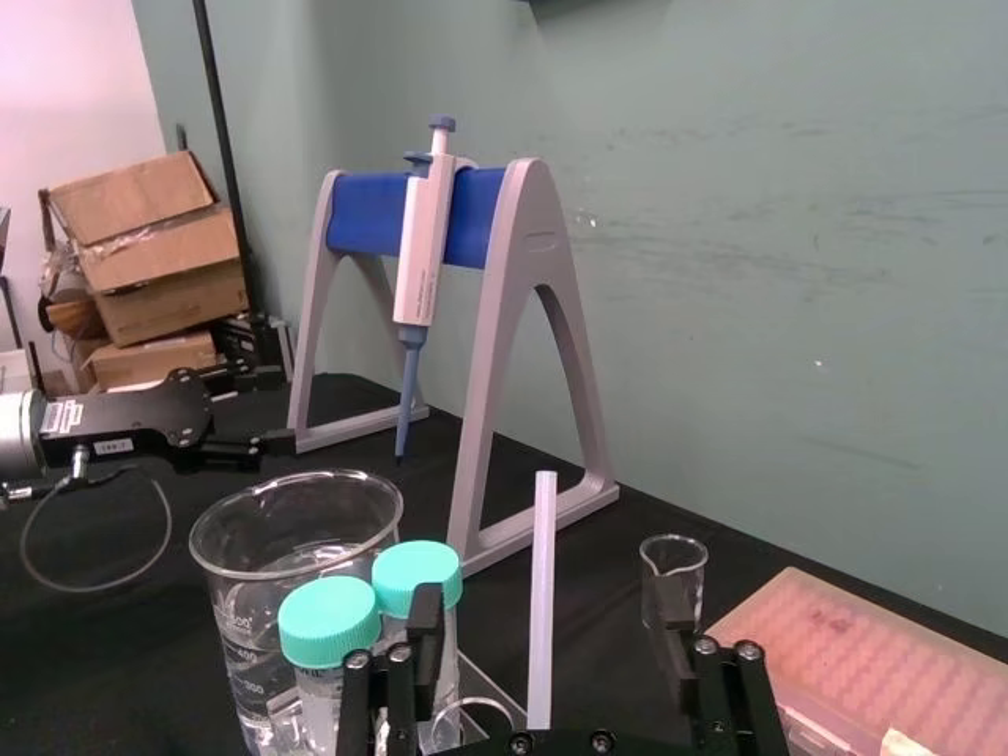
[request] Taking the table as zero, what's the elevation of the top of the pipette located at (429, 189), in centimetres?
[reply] about 27.4 centimetres
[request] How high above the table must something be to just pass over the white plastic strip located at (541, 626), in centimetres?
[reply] about 16.6 centimetres
